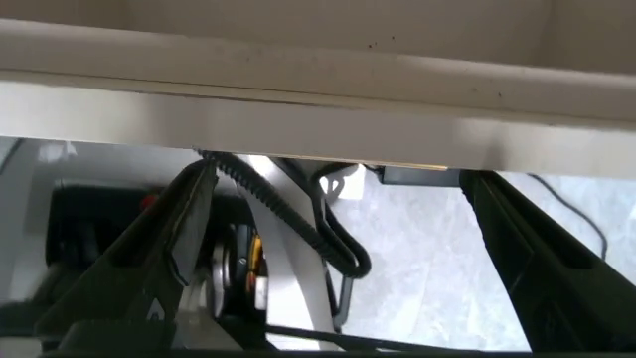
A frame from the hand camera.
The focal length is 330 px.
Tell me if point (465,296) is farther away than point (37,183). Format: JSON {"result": true}
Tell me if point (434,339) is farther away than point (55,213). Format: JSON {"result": true}
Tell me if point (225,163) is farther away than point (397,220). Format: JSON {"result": false}
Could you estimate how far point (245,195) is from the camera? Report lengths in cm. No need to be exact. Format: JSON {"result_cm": 43}
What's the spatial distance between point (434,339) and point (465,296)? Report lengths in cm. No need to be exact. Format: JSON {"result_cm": 16}
